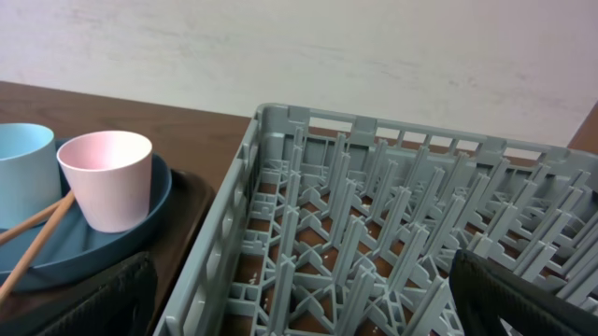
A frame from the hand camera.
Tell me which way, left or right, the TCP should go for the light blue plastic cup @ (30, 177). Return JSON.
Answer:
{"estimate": "left"}
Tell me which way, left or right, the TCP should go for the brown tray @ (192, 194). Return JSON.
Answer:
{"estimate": "left"}
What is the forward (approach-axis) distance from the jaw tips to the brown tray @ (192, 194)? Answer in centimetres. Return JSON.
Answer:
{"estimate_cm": 24.9}
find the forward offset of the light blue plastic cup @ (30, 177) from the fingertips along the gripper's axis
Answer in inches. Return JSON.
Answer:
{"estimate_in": 6.3}
